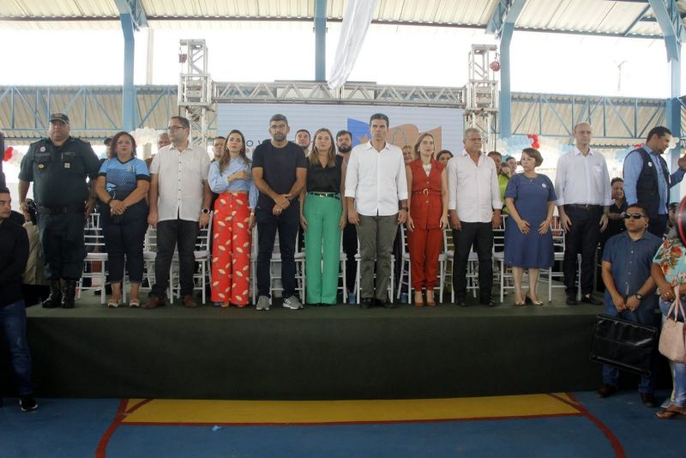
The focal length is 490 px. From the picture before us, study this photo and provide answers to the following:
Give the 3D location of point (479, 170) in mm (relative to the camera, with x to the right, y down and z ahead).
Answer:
(983, -422, 3527)

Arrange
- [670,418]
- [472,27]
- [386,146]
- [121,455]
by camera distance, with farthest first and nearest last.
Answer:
1. [472,27]
2. [386,146]
3. [670,418]
4. [121,455]

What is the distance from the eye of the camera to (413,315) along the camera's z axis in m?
3.04

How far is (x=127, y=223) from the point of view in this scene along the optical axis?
330cm

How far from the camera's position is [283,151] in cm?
336

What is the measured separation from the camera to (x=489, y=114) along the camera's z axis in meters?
8.45

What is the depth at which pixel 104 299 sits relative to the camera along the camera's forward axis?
343 cm

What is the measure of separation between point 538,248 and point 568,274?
1.16ft

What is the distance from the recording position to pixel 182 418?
8.76ft

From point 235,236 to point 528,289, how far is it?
231cm

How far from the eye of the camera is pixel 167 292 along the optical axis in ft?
12.7

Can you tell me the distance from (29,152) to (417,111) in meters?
6.17

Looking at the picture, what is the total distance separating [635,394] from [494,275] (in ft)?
5.17

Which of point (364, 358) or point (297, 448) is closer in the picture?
point (297, 448)

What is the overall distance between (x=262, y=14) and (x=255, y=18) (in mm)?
214

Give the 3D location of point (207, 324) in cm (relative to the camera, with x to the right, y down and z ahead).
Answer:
(-80, 56, 289)

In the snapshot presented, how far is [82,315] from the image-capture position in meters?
2.95

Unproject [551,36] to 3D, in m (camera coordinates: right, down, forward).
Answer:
(5.60, -5.16, 13.17)

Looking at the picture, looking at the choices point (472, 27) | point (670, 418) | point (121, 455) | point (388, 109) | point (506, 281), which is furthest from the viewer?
point (472, 27)

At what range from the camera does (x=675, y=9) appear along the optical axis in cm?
1178

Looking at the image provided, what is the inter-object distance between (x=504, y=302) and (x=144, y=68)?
568 inches

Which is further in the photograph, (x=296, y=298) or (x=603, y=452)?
(x=296, y=298)
